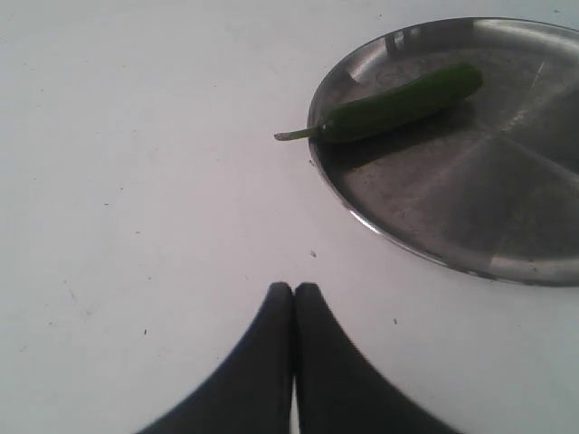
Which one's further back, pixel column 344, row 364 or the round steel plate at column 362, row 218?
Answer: round steel plate at column 362, row 218
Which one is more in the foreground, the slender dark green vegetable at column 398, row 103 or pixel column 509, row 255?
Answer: pixel column 509, row 255
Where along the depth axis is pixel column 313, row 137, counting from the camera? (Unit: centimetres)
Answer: 29.2
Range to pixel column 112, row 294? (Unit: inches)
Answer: 9.5
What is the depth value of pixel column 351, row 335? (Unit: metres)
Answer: 0.213
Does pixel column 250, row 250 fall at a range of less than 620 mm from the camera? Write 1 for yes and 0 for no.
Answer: 1
